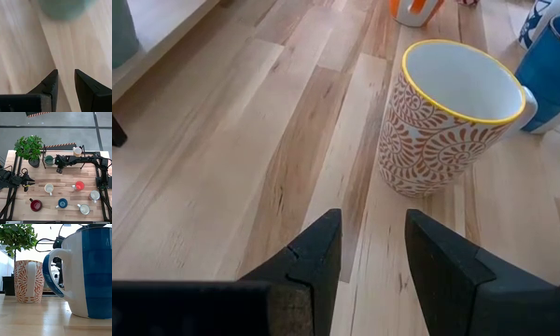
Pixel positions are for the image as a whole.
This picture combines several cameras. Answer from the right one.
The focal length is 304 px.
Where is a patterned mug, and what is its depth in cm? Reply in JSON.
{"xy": [451, 117], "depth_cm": 17.9}
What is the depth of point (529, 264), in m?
0.249
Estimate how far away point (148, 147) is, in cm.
24.7
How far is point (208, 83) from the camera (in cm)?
30.1
